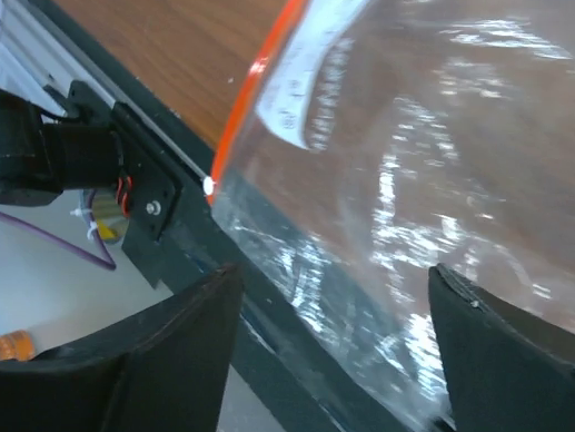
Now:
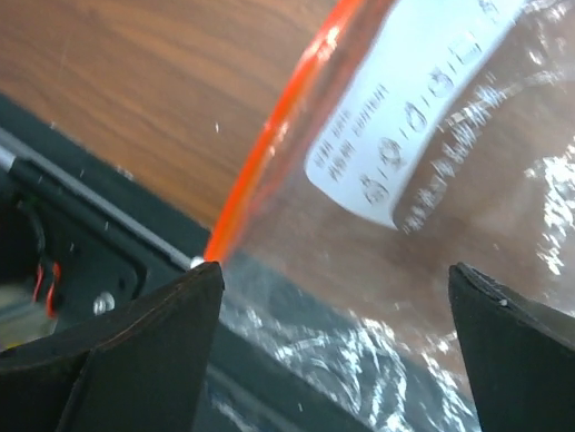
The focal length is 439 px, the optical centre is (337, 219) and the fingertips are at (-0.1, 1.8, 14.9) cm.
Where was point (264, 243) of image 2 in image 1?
[243, 163]
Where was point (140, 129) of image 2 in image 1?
[186, 82]
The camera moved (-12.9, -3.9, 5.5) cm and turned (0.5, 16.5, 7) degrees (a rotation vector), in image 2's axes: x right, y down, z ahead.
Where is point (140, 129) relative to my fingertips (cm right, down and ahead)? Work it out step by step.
Match in image 1: (186, 82)
Lens distortion: small
Corrected for the turn = (186, 82) rotated by (-0.5, -16.5, -7) degrees = (6, 95)
Disparity in x = 6 - 140 = -134 px
Pixels from centre = 6 - 337 = -331 px
Depth = (focal length * move right - pixels from centre * move ahead) / disparity = (439 * (-12.9) - (-331) * 5.5) / (-134) = (-5663.1 - (-1820.5)) / (-134) = -3842.6 / (-134) = 28.7 cm
Right of the camera = (x - centre x) * depth / focal length = (140 - 337) * 28.7 / 439 = -12.9 cm
Down from the camera = (y - centre y) * depth / focal length = (129 - 219) * 28.7 / 439 = -5.9 cm
From the fingertips = (right, down, depth) - fingertips = (-12.9, -5.9, 28.7) - (-0.1, 1.8, 14.9) = (-12.8, -7.7, 13.8) cm
Is that point where the fingertips would close? no
